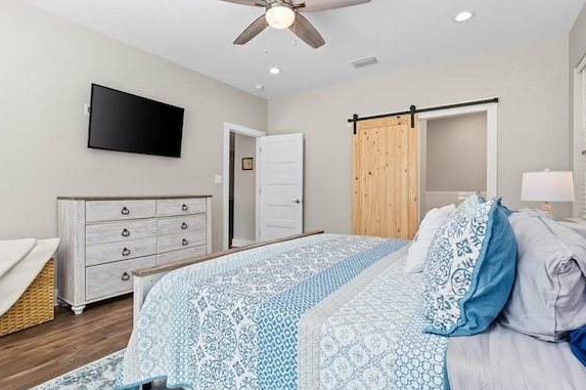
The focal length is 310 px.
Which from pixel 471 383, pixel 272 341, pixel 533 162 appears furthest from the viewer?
pixel 533 162

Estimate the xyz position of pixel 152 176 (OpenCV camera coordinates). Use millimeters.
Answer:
(-1643, -217, 3575)

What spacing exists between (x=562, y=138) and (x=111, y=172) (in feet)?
15.3

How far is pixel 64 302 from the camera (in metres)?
2.74

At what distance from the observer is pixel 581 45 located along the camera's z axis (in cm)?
279

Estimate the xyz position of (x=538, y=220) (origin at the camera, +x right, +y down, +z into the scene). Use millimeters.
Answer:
(984, 102, 1281)

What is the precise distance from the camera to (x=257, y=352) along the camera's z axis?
1144mm

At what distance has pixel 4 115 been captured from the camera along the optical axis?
244 centimetres

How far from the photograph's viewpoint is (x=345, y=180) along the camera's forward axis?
4588mm

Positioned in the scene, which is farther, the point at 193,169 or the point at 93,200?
the point at 193,169

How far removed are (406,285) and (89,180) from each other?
3.04 metres

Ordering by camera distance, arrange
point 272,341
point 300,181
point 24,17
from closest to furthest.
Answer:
point 272,341 → point 24,17 → point 300,181

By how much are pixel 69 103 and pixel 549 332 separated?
366 cm

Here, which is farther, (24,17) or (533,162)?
(533,162)

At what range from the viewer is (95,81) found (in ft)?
9.97

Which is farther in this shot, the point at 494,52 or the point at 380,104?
the point at 380,104

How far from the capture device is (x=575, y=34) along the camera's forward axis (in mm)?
2968

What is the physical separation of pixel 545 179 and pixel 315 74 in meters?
2.82

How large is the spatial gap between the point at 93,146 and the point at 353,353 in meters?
3.09

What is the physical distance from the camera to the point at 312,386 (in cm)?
103

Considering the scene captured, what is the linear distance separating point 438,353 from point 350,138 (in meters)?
3.87

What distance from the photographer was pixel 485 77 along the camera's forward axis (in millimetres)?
3612

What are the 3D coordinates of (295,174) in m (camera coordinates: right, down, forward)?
(0.03, -0.32, 4.85)
